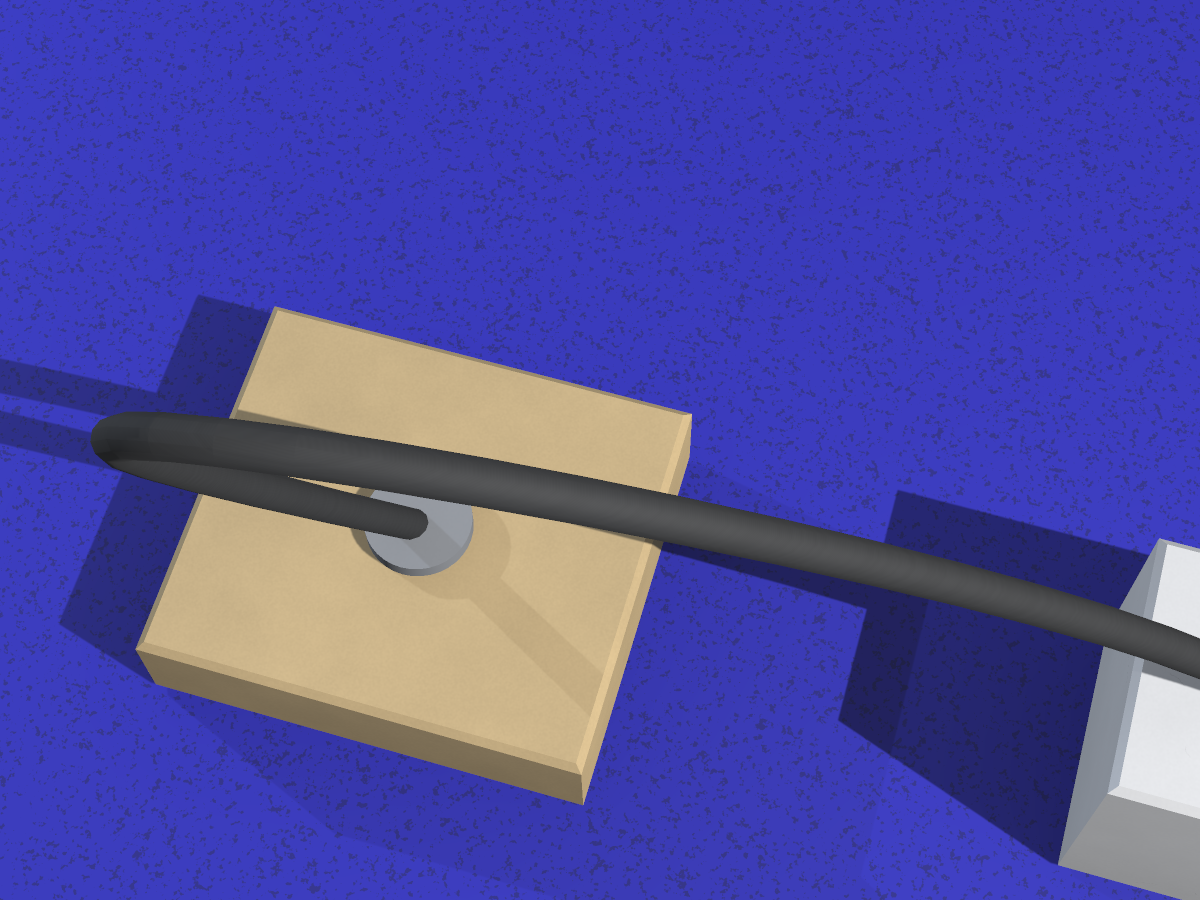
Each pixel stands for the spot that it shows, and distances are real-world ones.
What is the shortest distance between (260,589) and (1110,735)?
0.224 meters

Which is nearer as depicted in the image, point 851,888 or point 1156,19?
point 851,888

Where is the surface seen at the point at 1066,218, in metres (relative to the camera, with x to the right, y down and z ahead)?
(0.142, -0.071, 0.673)

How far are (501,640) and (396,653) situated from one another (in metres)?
0.028

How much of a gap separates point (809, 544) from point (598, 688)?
0.177 meters

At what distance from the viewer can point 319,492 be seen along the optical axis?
0.532 m

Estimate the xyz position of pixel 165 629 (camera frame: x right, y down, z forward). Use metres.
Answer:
(-0.115, 0.048, 0.585)

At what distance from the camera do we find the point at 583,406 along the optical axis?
612mm

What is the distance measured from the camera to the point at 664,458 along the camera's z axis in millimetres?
605

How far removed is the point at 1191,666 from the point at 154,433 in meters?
0.241

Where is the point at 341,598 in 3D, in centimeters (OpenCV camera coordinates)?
(-6.9, 4.0, 58.8)

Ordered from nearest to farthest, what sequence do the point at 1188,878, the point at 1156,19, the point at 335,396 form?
the point at 1188,878 < the point at 335,396 < the point at 1156,19

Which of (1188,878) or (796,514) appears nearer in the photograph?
(1188,878)

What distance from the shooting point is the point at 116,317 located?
2.171ft

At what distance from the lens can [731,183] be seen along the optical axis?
67.9 cm

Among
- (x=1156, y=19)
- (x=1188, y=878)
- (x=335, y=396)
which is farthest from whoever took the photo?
(x=1156, y=19)

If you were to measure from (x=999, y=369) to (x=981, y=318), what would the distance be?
0.018 metres

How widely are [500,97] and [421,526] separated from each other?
0.555ft

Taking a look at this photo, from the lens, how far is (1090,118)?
0.688 metres

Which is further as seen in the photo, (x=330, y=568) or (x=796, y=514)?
(x=796, y=514)

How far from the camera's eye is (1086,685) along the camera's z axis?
23.99 inches

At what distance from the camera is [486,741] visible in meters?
0.572

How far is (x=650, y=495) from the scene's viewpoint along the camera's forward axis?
39.4 cm
